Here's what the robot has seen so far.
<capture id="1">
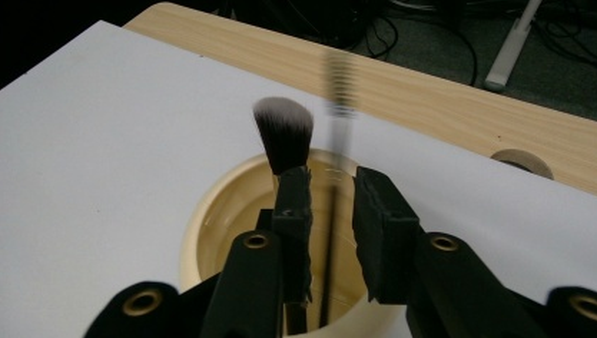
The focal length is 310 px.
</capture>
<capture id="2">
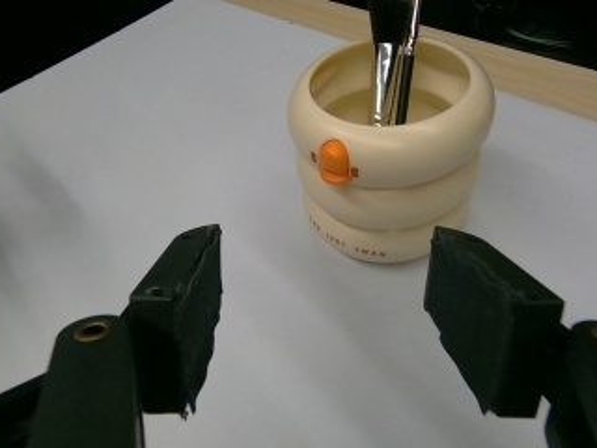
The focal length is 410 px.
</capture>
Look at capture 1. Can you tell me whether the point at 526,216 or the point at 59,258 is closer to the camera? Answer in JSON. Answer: {"estimate": "point at 526,216"}
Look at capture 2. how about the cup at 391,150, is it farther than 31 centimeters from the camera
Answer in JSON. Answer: {"estimate": false}
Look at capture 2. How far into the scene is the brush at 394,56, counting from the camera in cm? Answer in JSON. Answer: {"estimate_cm": 21.7}
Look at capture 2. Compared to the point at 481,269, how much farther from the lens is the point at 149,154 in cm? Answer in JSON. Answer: {"estimate_cm": 27.5}
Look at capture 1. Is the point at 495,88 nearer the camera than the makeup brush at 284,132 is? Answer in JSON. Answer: {"estimate": false}
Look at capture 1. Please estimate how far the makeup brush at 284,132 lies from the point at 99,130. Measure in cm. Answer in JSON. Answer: {"estimate_cm": 28.0}
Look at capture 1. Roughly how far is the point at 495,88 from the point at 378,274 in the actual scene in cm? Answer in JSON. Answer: {"estimate_cm": 134.8}
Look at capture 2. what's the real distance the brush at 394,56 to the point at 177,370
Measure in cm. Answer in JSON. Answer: {"estimate_cm": 19.9}
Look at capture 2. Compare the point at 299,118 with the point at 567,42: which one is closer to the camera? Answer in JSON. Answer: {"estimate": "point at 299,118"}
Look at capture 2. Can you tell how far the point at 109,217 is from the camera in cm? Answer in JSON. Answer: {"estimate_cm": 31.3}
